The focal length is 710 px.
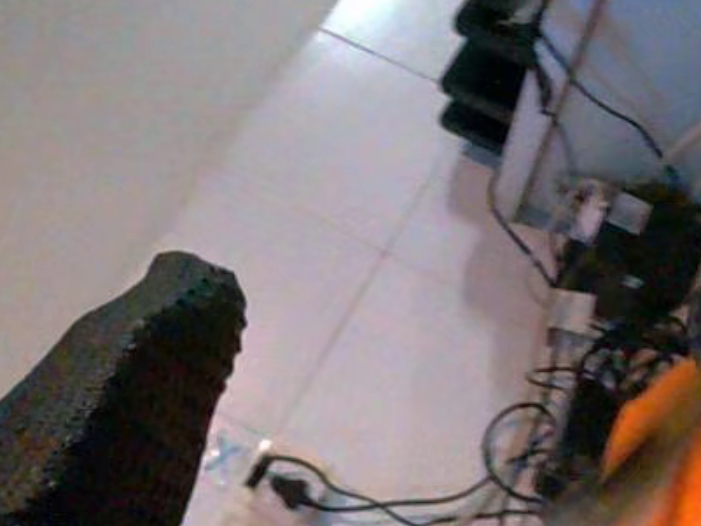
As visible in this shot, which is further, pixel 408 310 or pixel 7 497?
pixel 408 310

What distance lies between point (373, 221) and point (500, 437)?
31.8cm

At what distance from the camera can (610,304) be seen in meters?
0.686

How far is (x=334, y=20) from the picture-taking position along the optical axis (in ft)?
3.366

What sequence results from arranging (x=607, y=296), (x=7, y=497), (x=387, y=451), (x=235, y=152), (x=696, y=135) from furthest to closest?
(x=235, y=152)
(x=387, y=451)
(x=607, y=296)
(x=696, y=135)
(x=7, y=497)

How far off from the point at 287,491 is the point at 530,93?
512 millimetres

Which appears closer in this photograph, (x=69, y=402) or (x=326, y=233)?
(x=69, y=402)

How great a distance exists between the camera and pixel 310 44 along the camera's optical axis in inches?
40.00

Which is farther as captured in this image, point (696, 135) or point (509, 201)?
point (509, 201)

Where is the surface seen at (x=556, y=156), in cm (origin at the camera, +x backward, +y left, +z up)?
(-75.6, -23.1, 11.9)

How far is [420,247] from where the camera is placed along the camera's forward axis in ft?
2.967

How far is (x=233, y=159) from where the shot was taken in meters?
0.971

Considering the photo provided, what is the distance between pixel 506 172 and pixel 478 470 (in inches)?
13.80

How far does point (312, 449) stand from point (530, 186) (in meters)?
0.409

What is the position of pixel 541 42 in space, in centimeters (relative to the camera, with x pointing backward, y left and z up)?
(-57.8, -16.4, 19.0)

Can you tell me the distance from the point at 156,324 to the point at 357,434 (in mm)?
785

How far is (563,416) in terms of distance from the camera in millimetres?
571

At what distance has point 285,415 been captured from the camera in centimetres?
85.8

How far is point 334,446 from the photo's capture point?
2.749 ft

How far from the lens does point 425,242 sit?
0.906 m

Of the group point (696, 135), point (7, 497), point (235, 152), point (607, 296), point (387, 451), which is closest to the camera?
point (7, 497)

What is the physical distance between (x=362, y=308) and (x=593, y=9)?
0.484 meters

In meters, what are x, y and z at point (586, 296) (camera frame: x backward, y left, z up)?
(-0.702, -0.245, -0.035)
